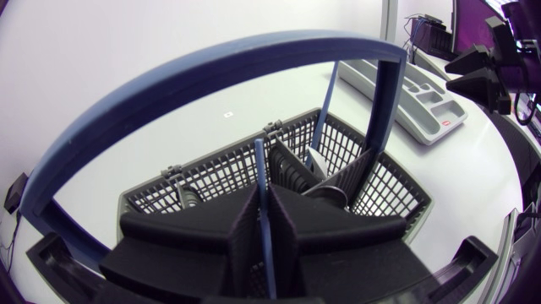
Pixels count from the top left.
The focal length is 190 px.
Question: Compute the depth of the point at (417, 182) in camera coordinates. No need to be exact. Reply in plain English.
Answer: Close to 11 centimetres.

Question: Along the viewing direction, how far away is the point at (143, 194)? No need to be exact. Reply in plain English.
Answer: Its depth is about 14 centimetres.

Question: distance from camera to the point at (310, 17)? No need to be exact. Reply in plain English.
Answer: That's 68 centimetres.

